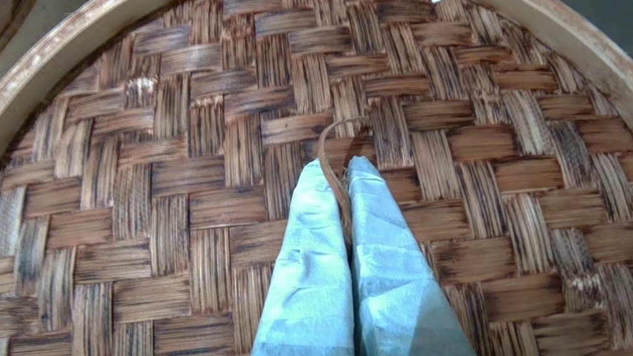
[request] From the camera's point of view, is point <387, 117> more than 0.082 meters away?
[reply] Yes.
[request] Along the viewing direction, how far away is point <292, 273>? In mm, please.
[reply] It's roughly 92 millimeters from the lens.
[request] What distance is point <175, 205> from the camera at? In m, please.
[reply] Estimated at 0.131 meters.
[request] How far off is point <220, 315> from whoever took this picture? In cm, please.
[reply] It's about 11.9 centimeters away.
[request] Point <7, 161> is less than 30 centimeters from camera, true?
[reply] Yes.
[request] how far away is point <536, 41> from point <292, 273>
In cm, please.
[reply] My estimate is 12.9 centimeters.
